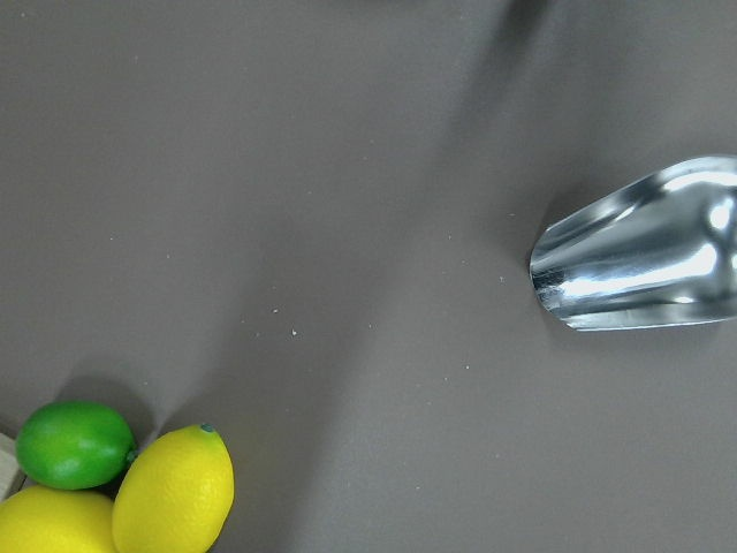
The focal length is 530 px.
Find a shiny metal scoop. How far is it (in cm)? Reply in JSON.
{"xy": [646, 258], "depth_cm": 33.2}
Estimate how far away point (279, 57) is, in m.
0.36
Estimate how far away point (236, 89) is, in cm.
36.2
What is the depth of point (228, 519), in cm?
35.9
